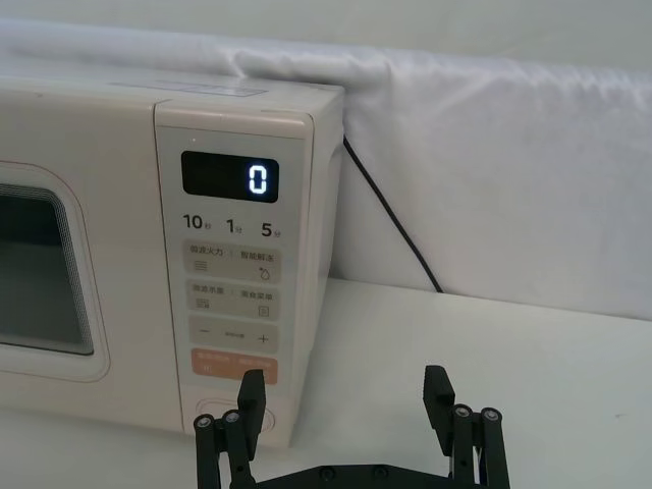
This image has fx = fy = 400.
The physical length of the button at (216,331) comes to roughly 5.9 cm.
